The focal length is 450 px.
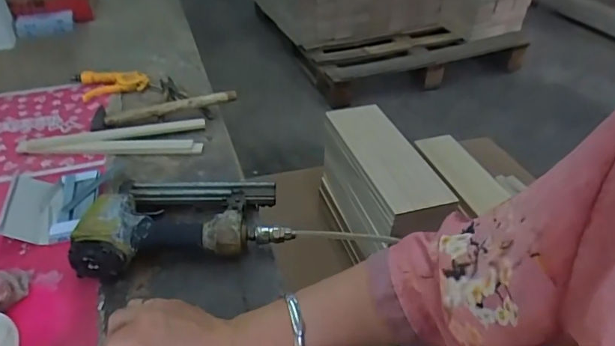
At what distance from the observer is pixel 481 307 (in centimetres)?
27.3

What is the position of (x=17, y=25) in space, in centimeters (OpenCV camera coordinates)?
(-68.0, -34.4, 104.6)

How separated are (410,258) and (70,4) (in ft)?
3.56

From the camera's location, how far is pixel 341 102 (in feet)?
7.25

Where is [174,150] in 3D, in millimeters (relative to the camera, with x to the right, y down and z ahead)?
(-214, -35, 720)

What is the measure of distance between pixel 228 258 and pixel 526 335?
0.36m

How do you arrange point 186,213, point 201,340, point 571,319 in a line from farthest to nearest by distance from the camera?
1. point 186,213
2. point 201,340
3. point 571,319

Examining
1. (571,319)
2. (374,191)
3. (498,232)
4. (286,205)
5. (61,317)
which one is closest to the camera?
(571,319)

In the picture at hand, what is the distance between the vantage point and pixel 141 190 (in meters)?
0.60

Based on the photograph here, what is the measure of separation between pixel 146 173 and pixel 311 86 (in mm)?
1825

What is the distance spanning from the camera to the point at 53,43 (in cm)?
106.0

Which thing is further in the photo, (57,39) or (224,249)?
(57,39)

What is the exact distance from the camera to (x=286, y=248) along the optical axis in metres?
0.55

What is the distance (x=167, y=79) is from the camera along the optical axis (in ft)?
2.83

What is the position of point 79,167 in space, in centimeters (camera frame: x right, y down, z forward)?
(-35.7, -0.8, 69.0)

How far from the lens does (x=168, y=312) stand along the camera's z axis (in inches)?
15.54

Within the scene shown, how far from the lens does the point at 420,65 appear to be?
89.91 inches

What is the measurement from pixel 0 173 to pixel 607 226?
764 mm

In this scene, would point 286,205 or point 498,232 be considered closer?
point 498,232

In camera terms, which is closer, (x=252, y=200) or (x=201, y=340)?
(x=201, y=340)

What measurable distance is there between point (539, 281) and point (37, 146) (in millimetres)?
726

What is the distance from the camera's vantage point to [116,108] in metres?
0.81

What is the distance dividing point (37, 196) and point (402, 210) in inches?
20.17
